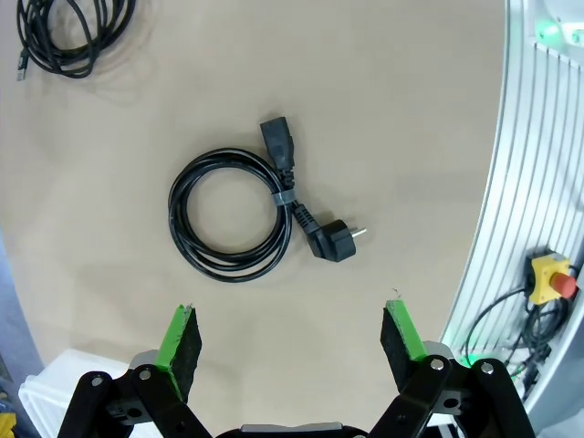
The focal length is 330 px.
(1) am i right that the spot at pixel x=344, y=169 is further from camera than the spot at pixel x=177, y=375
Solution: yes
(2) what's the real distance the spot at pixel x=358, y=349 to the spot at pixel x=378, y=46
Use centimetres. A rough figure will do.
Solution: 34
(3) Say the depth of the spot at pixel x=259, y=139. Use centimetres. A rough figure will do.
Solution: 30
(4) Camera-to-spot at pixel x=378, y=46 range, in centimetres? A rough figure will do.
Solution: 26
(5) Does the spot at pixel x=557, y=296 fall at a range of less than 100 cm from the camera?
Solution: yes
(6) What distance is the spot at pixel x=22, y=255 from the camera at, in centimetres? A rough figure will do.
Solution: 34
